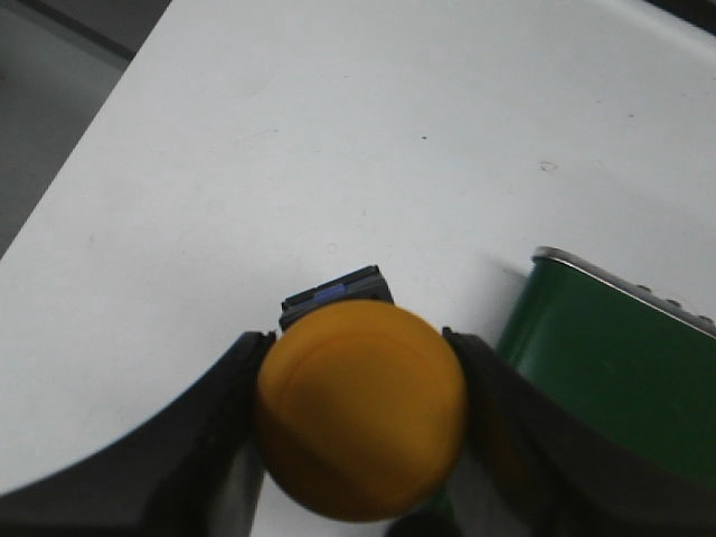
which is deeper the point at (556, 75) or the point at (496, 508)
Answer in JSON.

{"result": "point at (556, 75)"}

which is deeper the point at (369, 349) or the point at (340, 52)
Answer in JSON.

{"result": "point at (340, 52)"}

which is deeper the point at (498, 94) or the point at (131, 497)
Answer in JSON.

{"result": "point at (498, 94)"}

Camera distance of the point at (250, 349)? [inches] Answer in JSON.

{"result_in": 4.3}

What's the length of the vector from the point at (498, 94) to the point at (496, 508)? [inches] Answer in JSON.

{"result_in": 10.4}

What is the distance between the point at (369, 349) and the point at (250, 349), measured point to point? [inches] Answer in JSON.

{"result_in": 1.0}

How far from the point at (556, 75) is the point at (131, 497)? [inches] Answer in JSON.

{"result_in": 12.4}

